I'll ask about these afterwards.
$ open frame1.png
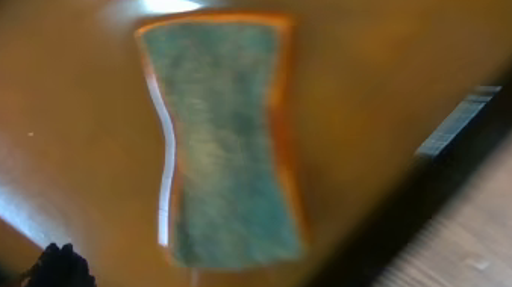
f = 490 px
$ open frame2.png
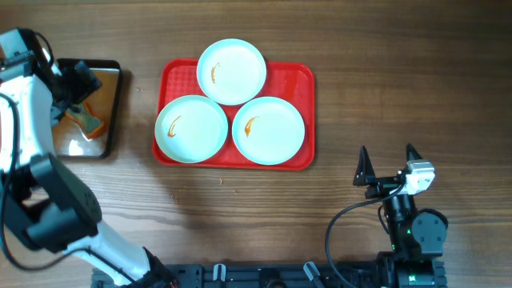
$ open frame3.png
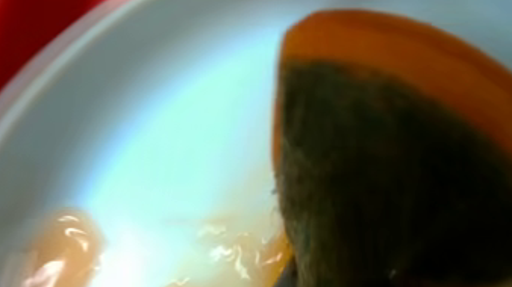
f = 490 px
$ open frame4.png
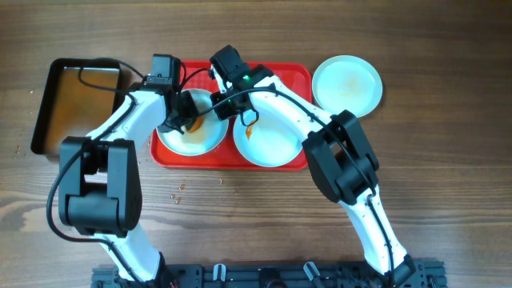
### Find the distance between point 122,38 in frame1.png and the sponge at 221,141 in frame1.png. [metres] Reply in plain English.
From point 122,38 in frame1.png to the sponge at 221,141 in frame1.png it is 0.060 meters.

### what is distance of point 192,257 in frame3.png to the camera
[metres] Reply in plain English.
The distance from the camera to point 192,257 in frame3.png comes out to 0.104 meters.

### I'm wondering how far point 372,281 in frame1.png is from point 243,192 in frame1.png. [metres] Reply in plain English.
The real-world distance between point 243,192 in frame1.png and point 372,281 in frame1.png is approximately 0.076 meters.

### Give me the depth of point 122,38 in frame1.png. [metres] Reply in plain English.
From where the picture was taken, point 122,38 in frame1.png is about 0.216 meters away.

